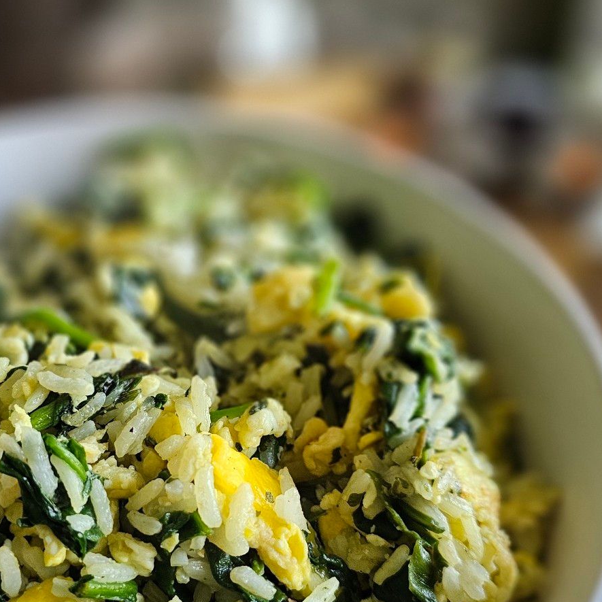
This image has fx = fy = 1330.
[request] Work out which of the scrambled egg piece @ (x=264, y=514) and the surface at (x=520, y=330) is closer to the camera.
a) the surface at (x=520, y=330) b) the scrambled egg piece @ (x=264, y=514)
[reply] b) the scrambled egg piece @ (x=264, y=514)
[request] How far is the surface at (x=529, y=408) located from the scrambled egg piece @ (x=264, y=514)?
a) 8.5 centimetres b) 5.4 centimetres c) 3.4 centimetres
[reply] a) 8.5 centimetres
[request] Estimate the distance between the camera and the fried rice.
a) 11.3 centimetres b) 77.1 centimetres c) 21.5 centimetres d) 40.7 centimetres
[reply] c) 21.5 centimetres
